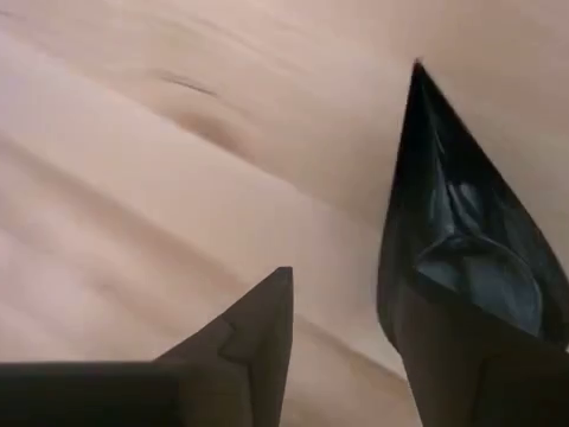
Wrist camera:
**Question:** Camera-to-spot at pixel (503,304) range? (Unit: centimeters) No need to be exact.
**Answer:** about 10 cm

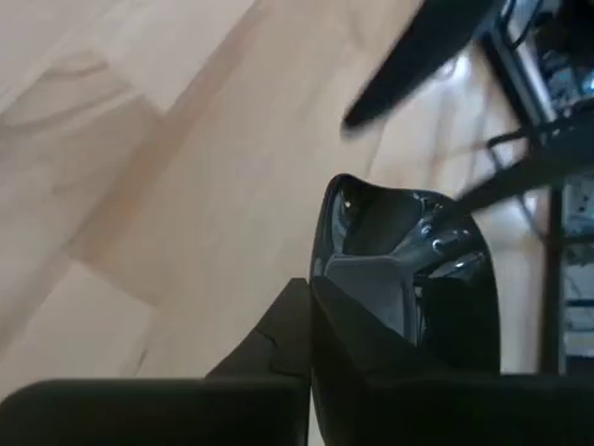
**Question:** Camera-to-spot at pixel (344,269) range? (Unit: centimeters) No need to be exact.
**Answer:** about 12 cm

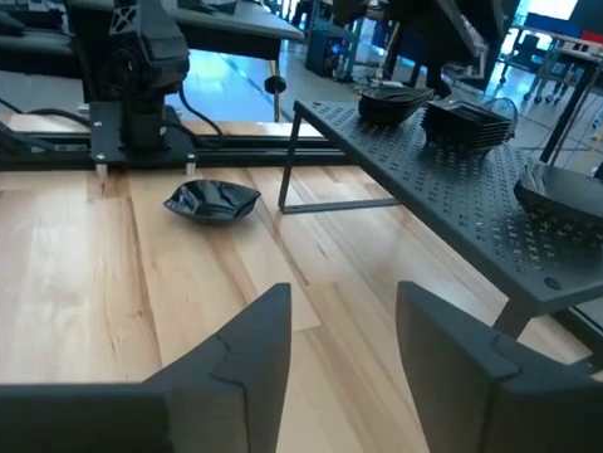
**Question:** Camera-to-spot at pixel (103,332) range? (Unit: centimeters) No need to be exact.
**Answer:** about 31 cm

